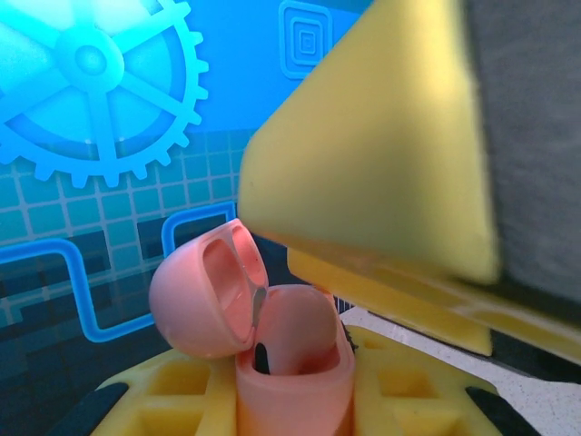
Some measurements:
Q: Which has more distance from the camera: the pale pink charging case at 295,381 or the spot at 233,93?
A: spot at 233,93
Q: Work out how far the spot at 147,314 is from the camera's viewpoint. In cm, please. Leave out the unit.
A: 49.6
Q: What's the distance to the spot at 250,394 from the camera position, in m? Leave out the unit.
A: 0.056
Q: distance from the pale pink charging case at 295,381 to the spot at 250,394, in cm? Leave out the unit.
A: 0.8
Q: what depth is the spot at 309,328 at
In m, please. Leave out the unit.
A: 0.065
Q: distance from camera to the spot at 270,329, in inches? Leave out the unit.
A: 2.5
